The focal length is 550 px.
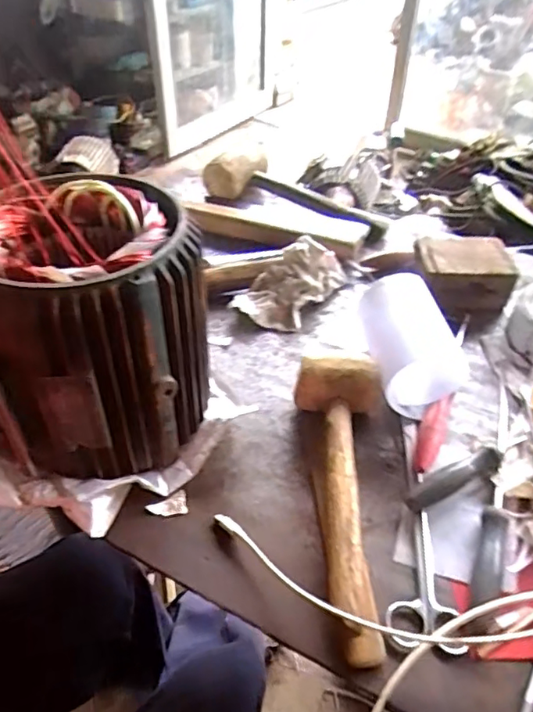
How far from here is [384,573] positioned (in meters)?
0.43

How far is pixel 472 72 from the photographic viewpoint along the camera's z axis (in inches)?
85.65

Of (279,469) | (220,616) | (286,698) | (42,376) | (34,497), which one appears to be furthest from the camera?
(286,698)

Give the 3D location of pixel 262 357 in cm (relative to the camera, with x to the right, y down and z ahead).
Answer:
(-0.5, 0.2, 60.7)

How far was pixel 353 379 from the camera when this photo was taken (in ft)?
1.67

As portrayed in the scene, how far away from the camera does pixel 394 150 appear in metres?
2.04

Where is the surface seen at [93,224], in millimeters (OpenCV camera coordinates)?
(-145, -110, 465)

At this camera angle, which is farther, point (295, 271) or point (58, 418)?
point (295, 271)

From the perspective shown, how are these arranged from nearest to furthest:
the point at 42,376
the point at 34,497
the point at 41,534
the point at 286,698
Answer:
the point at 42,376
the point at 34,497
the point at 41,534
the point at 286,698

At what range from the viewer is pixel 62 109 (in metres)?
2.25

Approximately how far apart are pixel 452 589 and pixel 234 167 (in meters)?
0.62

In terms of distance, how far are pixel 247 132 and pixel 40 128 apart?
897 mm

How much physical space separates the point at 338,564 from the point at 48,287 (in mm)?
279

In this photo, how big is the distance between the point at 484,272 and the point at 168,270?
41.8 cm

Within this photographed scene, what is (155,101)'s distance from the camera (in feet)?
7.65

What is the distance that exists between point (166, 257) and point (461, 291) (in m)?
0.42

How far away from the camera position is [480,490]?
1.580ft

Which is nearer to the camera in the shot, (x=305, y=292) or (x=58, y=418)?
(x=58, y=418)

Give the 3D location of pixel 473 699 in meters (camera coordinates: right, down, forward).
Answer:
(0.139, 0.230, 0.371)

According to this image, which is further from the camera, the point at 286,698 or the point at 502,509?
the point at 286,698

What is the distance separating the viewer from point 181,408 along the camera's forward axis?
1.519 ft

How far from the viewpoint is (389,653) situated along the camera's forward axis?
0.39 metres

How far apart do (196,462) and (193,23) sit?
2302mm
